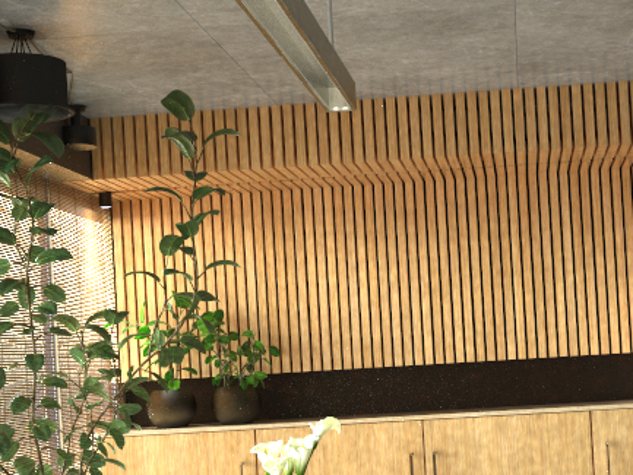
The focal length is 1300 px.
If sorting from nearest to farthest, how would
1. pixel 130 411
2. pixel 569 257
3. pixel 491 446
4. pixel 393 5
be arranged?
pixel 393 5
pixel 130 411
pixel 491 446
pixel 569 257

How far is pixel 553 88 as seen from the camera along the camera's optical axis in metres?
8.88

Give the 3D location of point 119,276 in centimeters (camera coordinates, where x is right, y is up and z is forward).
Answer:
(-154, -32, 1044)

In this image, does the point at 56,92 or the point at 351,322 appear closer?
the point at 56,92

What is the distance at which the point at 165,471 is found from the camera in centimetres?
961

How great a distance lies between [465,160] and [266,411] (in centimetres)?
269

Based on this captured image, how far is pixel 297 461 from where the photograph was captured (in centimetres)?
421

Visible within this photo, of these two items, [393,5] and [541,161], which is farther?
[541,161]

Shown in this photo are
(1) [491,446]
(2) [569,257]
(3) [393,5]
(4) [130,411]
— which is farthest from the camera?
(2) [569,257]

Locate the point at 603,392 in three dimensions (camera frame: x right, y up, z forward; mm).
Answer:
(2236, -1205, 9930)

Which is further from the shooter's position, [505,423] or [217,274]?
[217,274]

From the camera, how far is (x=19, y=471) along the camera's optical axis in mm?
7473

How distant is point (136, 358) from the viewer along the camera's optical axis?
33.9 feet

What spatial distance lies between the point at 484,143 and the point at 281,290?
2.19 meters

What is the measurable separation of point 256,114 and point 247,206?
50.4 inches

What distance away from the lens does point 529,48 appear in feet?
25.7

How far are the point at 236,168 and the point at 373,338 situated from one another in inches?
71.6

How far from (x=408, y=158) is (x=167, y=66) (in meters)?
1.89

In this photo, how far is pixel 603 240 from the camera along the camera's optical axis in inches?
395

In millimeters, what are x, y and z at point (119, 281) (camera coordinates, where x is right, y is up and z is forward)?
(-1541, -354, 10428)

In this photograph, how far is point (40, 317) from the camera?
760 cm

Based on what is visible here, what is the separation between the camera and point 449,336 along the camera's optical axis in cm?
997

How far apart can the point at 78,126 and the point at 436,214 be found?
2931 millimetres
